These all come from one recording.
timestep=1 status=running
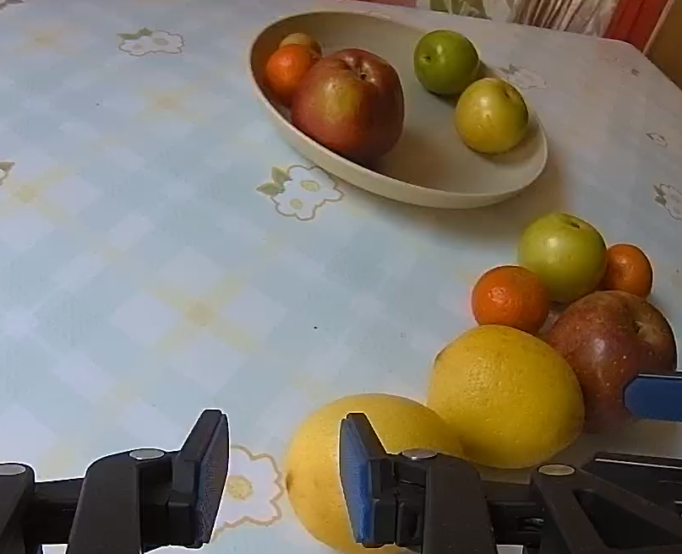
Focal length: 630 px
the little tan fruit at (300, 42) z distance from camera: 37.8 centimetres
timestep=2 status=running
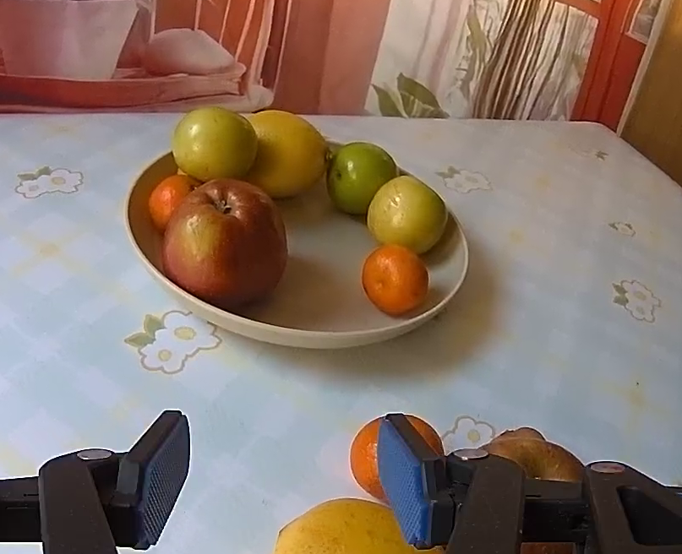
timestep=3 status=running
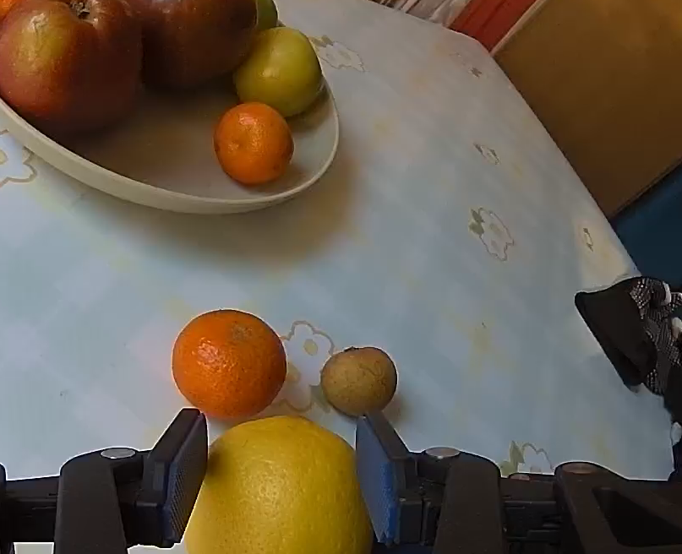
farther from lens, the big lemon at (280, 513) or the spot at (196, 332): The spot at (196, 332)
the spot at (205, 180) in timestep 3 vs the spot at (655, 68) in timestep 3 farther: The spot at (655, 68) in timestep 3
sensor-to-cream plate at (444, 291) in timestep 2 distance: 33.9 centimetres
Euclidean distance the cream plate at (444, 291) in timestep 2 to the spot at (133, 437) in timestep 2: 17.8 centimetres
